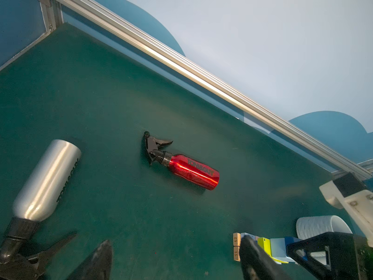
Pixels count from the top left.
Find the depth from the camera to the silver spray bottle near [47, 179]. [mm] About 204 millimetres.
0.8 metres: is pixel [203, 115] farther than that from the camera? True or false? False.
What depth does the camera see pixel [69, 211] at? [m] About 0.229 metres.
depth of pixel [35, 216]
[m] About 0.184 metres.
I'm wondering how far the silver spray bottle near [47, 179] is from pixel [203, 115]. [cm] About 40.4 centimetres.
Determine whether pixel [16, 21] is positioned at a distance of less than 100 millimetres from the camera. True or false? False.
